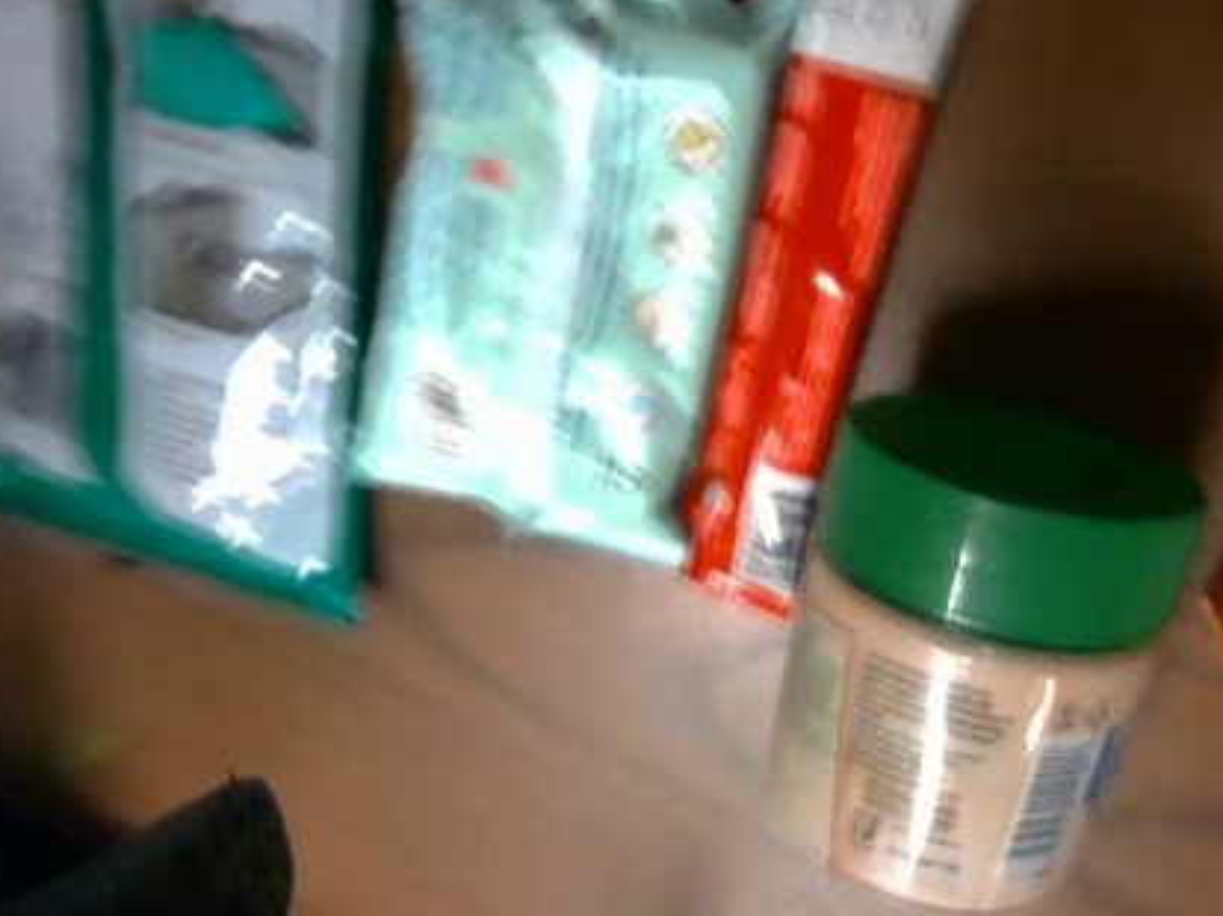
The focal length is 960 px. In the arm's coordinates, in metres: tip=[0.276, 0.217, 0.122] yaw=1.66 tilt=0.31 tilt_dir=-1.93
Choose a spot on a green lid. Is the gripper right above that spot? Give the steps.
Green lid: at (1011, 527)
Where the gripper would land: (870, 592)
Gap right in the image: about 0.021 m
Gap up in the image: about 0.014 m
Image right, in the arm's axes = (cos(yaw), sin(yaw)) = (cos(1.66), sin(1.66)) = (-0.089, 0.996)
Image up, in the arm's axes = (-sin(yaw), cos(yaw)) = (-0.996, -0.089)
Move = gap right * image right + gap up * image up = 0.021 * (-0.089, 0.996) + 0.014 * (-0.996, -0.089) = (-0.016, 0.020) m
New position = tip + move = (0.276, 0.217) + (-0.016, 0.020) = (0.260, 0.237) m
Distance to move = sqrt((-0.016)^2 + 0.020^2) = 0.026 m
Lined up (within 0.02 m)? 0.026 >= 0.02, so no
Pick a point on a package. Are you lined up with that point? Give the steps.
Package: at (598, 72)
Where the gripper would land: (870, 592)
Gap right in the image: about -0.063 m
Gap up in the image: about 0.086 m
Image right, in the arm's axes = (cos(yaw), sin(yaw)) = (cos(1.66), sin(1.66)) = (-0.089, 0.996)
Image up, in the arm's axes = (-sin(yaw), cos(yaw)) = (-0.996, -0.089)
Move = gap right * image right + gap up * image up = -0.063 * (-0.089, 0.996) + 0.086 * (-0.996, -0.089) = (-0.080, -0.070) m
New position = tip + move = (0.276, 0.217) + (-0.080, -0.070) = (0.196, 0.147) m
Distance to move = sqrt((-0.080)^2 + (-0.070)^2) = 0.106 m
Lined up (within 0.02 m)? 0.106 >= 0.02, so no
